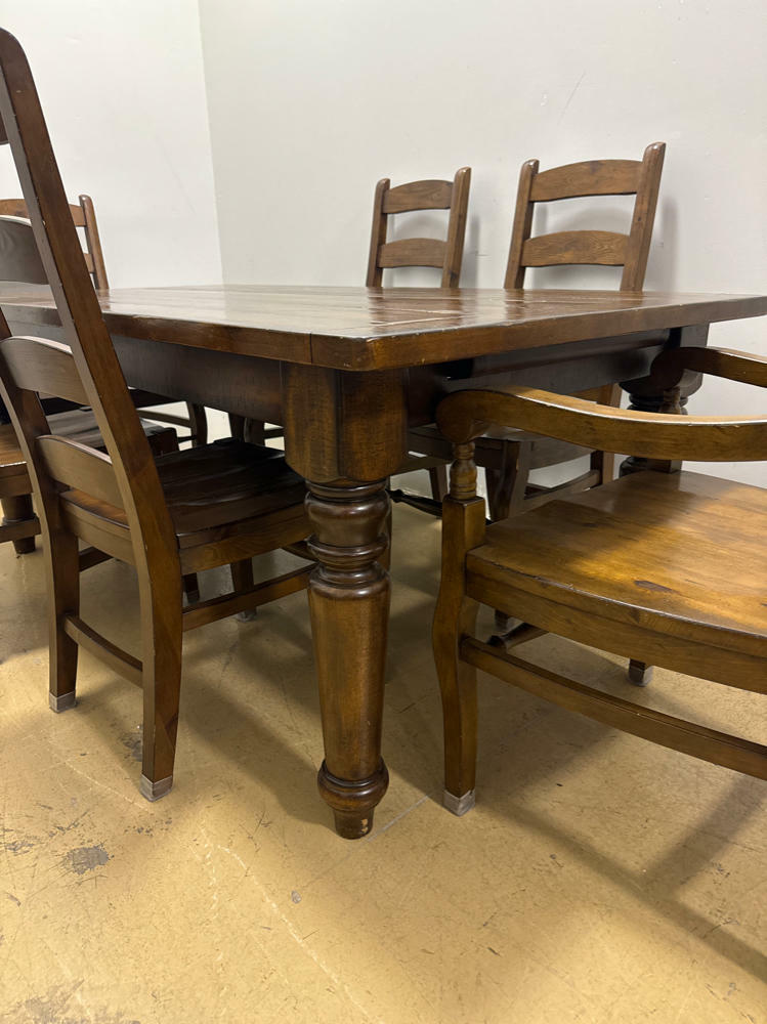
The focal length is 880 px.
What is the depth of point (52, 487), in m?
1.701
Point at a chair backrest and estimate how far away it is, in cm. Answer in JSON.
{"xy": [588, 241], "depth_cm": 243.7}
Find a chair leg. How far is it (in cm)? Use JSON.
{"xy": [457, 669], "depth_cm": 149.1}
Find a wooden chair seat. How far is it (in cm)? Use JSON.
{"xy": [208, 503], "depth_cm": 161.4}
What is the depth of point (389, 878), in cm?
145.7
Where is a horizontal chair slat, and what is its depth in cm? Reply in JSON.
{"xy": [587, 179], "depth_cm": 242.9}
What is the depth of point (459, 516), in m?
1.410
